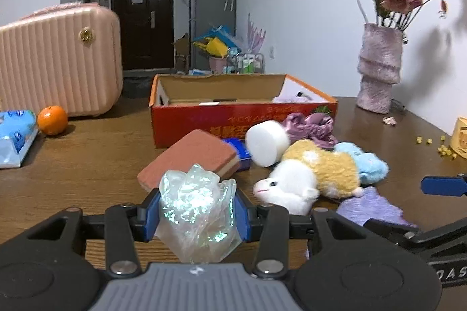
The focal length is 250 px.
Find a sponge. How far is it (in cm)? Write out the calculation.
Location: (200, 147)
Opposite edges: (149, 164), (235, 150)
Size in pixels = sqrt((235 - 149)^2 + (164 - 150)^2) = 87 px
Real size ≈ 10.0 cm
Depth = focal length * real size / size in pixels = 250 * 10.0 / 87 = 28.7 cm
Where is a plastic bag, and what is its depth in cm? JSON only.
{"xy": [198, 222], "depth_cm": 13.0}
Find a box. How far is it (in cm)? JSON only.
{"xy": [222, 105], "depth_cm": 37.4}
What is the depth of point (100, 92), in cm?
48.4
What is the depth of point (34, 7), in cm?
205.9
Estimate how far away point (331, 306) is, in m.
0.040
